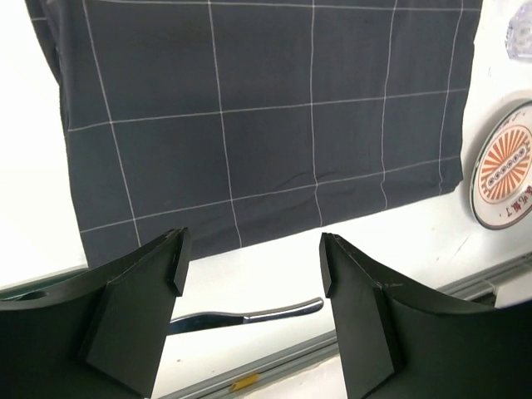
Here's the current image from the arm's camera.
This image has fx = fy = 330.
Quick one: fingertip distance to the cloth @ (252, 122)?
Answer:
around 19.6 centimeters
